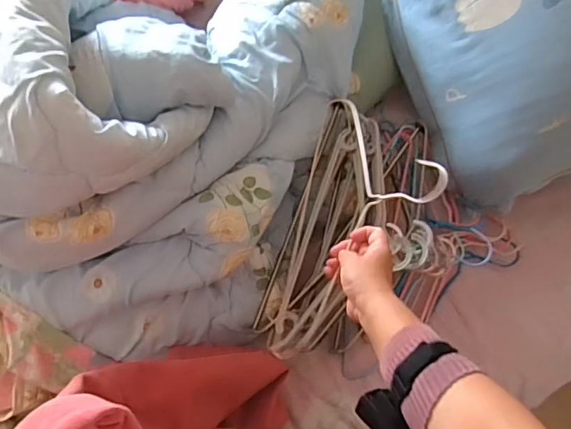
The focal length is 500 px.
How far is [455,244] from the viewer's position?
0.88 metres

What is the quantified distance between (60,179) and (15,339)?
0.33m

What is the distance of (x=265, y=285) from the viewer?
31.97 inches

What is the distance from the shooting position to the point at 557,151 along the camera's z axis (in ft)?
2.65

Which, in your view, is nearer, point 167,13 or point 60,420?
point 60,420

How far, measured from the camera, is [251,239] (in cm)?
73.5

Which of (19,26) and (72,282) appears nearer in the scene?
(19,26)

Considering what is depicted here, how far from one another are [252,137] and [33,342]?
45.3 centimetres

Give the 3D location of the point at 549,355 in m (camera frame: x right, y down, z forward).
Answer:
(0.486, 0.259, 0.902)

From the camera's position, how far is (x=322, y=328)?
31.35 inches

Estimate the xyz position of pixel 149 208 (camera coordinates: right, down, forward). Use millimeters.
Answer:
(-187, -8, 693)

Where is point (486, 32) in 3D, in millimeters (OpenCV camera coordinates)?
(333, -299, 813)

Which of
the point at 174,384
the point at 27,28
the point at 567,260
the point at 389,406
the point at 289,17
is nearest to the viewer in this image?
the point at 389,406

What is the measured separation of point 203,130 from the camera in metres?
0.71

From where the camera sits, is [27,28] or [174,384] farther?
[174,384]

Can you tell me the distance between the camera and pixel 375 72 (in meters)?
0.98

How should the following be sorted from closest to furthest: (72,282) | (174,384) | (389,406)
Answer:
1. (389,406)
2. (174,384)
3. (72,282)

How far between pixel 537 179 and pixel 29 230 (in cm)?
78.4

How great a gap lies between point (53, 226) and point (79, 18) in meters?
0.29

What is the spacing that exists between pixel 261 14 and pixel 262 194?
0.30 meters

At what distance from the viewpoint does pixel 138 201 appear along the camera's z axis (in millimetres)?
682

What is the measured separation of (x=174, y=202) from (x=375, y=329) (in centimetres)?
33.8

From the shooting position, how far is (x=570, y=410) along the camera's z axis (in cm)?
124.4
